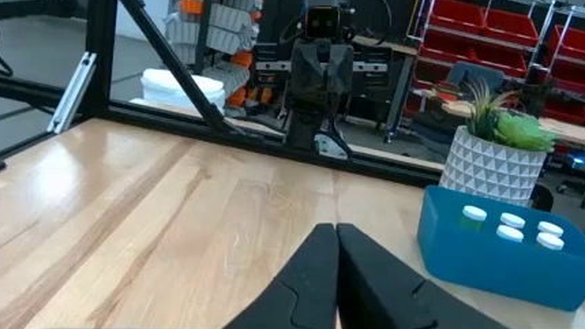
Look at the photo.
Question: Camera distance of the point at (562, 64)?
Answer: Estimated at 3773 millimetres.

Question: Compare the point at (11, 148) with the point at (48, 221): which one is closer to the camera?
Answer: The point at (48, 221), I think.

Question: Which is nearest the camera out of the point at (449, 38) and the point at (370, 159)?
Answer: The point at (370, 159) is nearer the lens.

Question: For the point at (265, 142) and the point at (70, 232), which is farther from the camera?
Answer: My answer is the point at (265, 142).

Question: Roughly how far is the point at (265, 142) from the point at (370, 159) in the actual scene?
Answer: Looks like 195 millimetres.

